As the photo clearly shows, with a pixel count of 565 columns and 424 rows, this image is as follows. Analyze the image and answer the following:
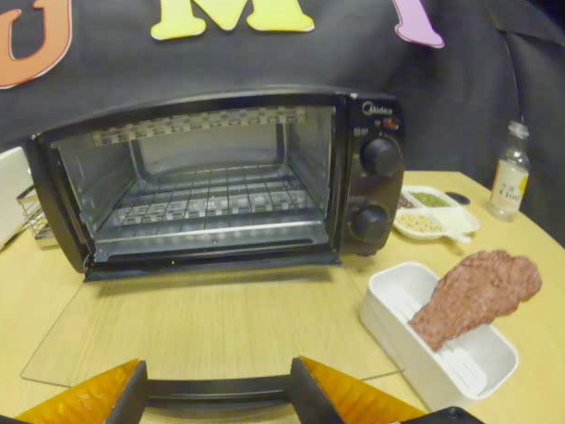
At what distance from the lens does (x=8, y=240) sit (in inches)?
14.41

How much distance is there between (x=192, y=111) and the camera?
0.216m

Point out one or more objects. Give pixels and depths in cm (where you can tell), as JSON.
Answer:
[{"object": "small clear bottle", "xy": [510, 183]}, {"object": "white rectangular tray", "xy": [413, 347], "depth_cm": 17.5}, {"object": "black toaster oven", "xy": [221, 180], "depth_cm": 43.0}]

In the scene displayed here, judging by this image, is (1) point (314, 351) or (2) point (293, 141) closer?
(1) point (314, 351)

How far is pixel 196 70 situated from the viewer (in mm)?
530

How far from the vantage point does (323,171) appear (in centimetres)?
29.1

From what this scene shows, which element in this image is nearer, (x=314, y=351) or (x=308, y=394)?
(x=308, y=394)

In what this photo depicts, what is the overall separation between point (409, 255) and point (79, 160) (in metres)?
0.392

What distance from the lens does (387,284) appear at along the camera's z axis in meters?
0.257

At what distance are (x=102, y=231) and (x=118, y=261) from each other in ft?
0.162

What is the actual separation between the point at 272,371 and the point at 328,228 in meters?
0.167

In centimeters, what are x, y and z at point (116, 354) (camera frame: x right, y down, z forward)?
(-13.6, 13.7, 19.4)

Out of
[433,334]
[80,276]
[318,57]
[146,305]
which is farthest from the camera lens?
[318,57]

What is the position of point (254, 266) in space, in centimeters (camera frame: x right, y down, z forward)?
(-2.7, 6.1, 28.5)

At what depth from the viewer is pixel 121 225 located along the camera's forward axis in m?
0.312

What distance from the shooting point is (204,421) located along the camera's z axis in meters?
0.149

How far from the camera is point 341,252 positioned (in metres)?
0.302

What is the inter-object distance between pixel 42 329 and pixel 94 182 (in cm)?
19.5
